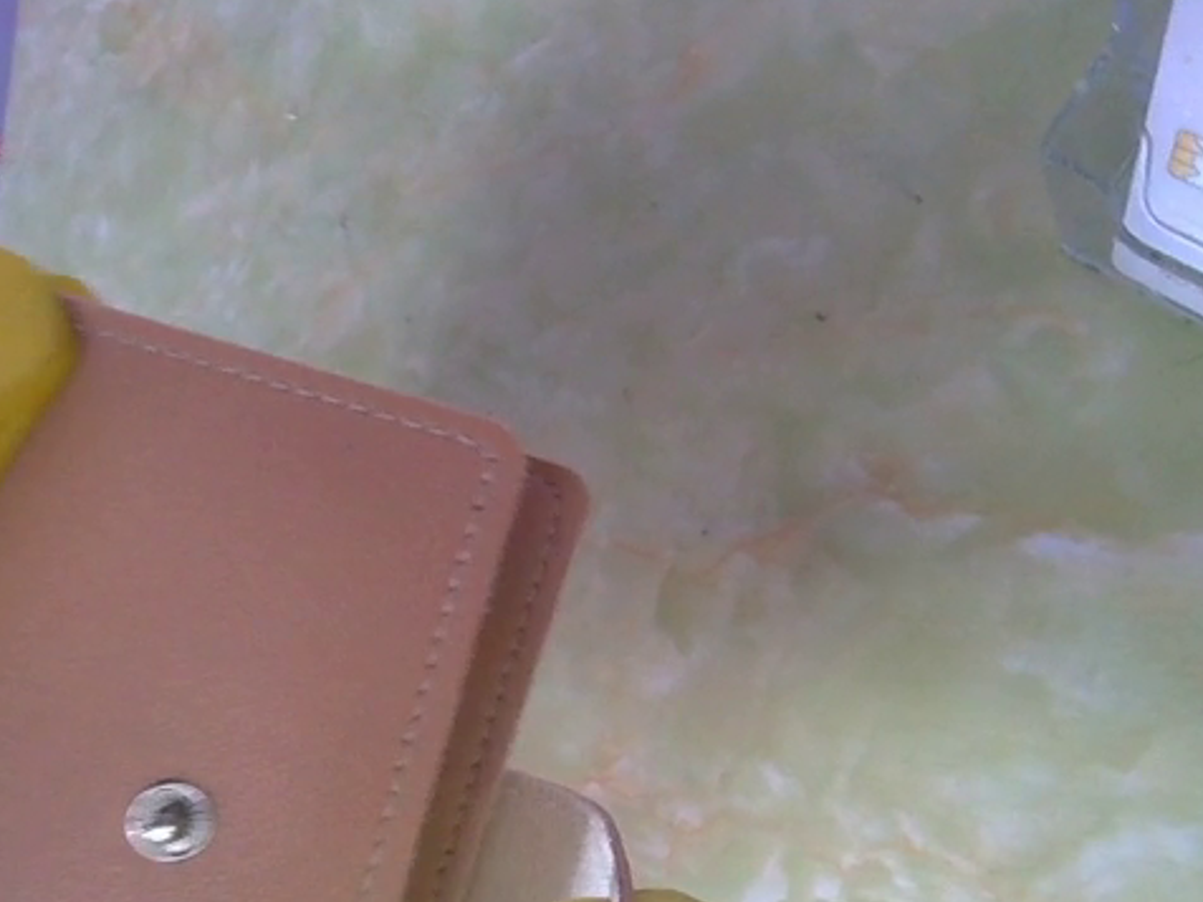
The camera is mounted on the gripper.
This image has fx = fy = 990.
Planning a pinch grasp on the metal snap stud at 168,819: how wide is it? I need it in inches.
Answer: approximately 0.4 in
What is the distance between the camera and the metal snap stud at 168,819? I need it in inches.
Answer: approximately 4.3 in
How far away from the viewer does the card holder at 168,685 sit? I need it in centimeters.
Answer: approximately 11.0 cm
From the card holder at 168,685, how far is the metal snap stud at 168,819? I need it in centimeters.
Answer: approximately 1.5 cm
